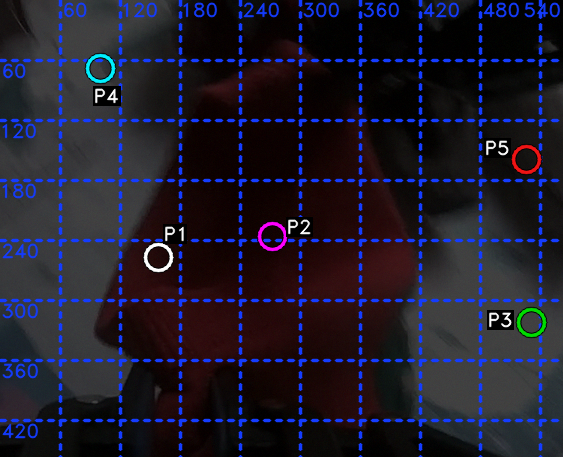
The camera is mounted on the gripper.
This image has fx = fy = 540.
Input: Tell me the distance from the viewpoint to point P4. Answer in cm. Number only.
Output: 74
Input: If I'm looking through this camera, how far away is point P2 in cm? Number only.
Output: 18
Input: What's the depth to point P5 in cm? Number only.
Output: 58
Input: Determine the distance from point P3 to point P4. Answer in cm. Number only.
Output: 67
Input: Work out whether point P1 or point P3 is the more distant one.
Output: point P3
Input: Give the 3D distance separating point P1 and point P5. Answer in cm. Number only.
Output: 53
